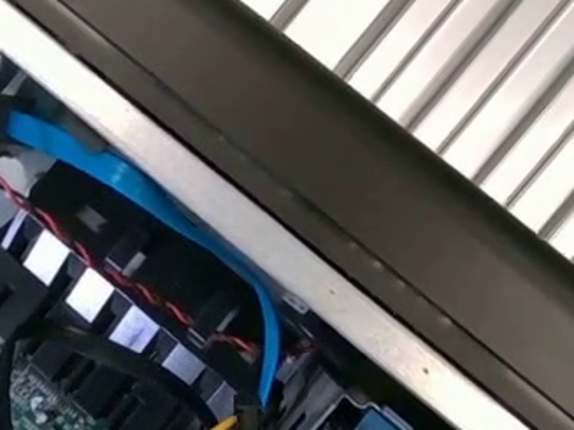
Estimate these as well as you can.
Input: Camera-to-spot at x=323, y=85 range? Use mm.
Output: ~174 mm
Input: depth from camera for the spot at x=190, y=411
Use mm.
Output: ~235 mm
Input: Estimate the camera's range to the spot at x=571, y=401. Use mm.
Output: ~162 mm
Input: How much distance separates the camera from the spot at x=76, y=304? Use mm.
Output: ~237 mm
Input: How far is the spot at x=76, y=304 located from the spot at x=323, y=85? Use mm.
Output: ~121 mm
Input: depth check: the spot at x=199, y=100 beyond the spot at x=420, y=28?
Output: no
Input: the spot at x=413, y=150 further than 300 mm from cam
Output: no
